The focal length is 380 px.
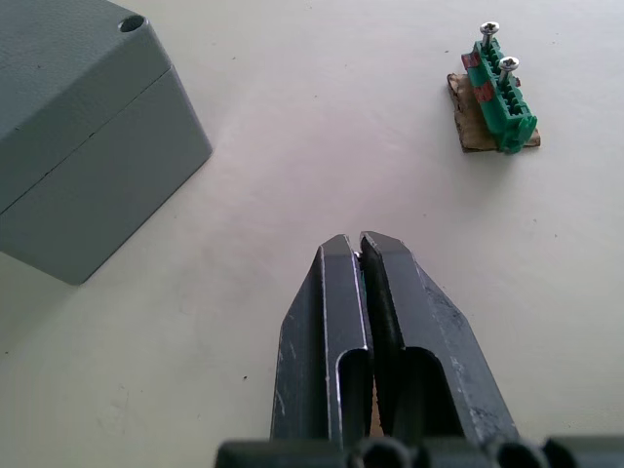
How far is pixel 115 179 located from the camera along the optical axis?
12.6cm

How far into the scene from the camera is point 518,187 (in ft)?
0.419

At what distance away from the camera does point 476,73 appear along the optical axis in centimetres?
14.4

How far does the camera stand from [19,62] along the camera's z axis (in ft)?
0.339

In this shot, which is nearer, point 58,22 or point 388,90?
point 58,22

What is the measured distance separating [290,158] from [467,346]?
0.337 ft

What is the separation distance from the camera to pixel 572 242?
0.116 m

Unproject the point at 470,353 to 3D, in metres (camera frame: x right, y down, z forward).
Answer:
(0.026, 0.020, 0.062)

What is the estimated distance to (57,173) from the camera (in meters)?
0.108

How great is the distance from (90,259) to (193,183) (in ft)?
0.150

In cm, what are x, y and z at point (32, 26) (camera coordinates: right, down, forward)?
(-8.1, -5.9, 11.0)

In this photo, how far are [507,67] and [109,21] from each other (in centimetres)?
12.4

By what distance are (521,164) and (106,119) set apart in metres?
0.135

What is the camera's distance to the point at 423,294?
0.069m

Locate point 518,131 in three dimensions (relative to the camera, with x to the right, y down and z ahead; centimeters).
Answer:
(7.0, -3.4, 12.8)

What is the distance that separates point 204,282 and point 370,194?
6.5 centimetres

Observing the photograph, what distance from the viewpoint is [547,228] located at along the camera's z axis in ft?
0.392

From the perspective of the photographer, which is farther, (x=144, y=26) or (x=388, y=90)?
(x=388, y=90)

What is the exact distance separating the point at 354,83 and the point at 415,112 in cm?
2.9

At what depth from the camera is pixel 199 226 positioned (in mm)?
141
